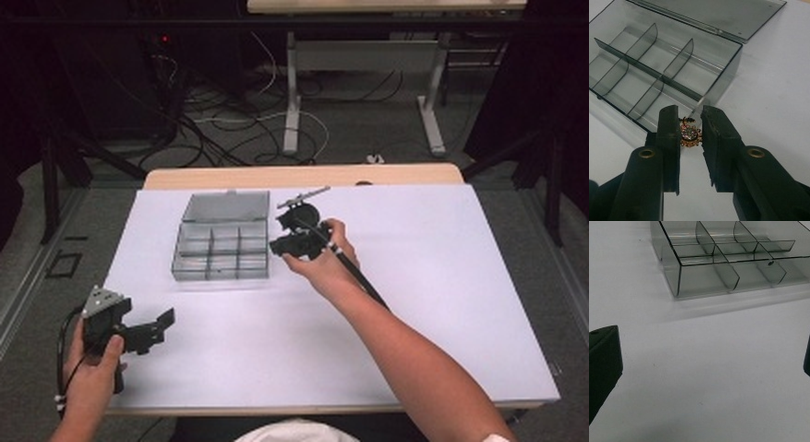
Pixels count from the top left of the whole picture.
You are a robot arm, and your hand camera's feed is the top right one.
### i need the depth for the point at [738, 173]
Roughly 0.073 meters.

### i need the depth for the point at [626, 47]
Roughly 0.267 meters.

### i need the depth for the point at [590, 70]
Roughly 0.254 meters.

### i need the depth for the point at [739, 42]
Roughly 0.209 meters.

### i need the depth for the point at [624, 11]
Roughly 0.264 meters.

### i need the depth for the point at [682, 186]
Roughly 0.188 meters.

